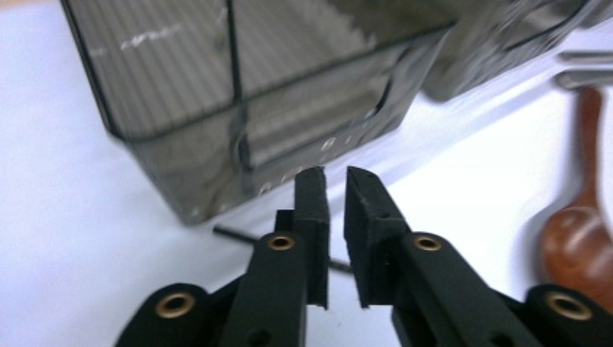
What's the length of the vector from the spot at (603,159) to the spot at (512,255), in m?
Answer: about 0.106 m
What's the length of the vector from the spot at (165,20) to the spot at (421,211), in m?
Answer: about 0.239 m
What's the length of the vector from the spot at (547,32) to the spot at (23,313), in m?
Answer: about 0.354 m
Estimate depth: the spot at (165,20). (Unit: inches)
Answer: about 9.8 in
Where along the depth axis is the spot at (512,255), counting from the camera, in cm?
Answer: about 17.0 cm
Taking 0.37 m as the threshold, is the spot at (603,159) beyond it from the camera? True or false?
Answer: false
